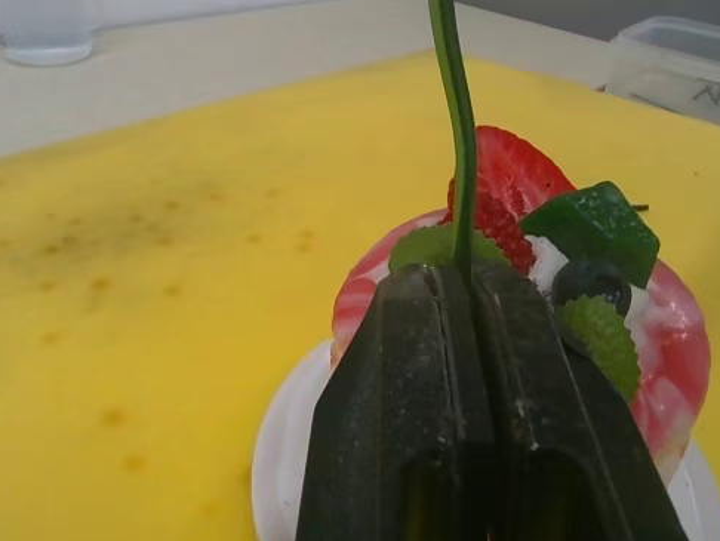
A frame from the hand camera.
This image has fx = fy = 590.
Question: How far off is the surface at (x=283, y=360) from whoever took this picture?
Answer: Around 7.9 in.

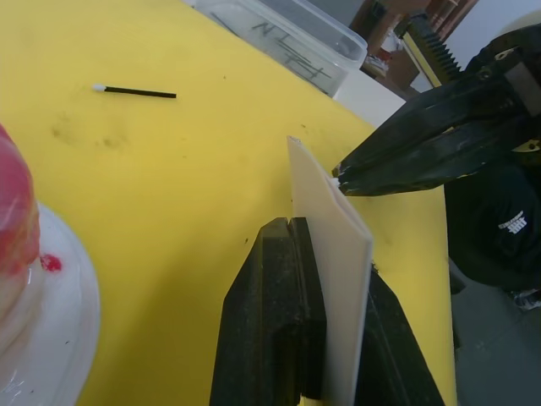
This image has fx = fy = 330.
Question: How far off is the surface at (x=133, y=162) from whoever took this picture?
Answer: Around 7.2 in.

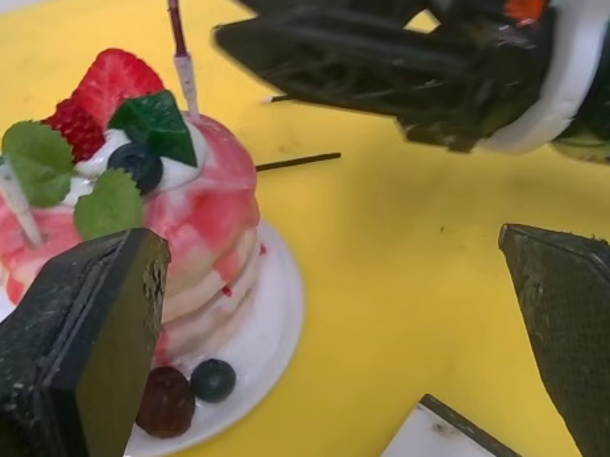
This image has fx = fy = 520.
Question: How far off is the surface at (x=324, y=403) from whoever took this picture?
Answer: Around 7.3 in.

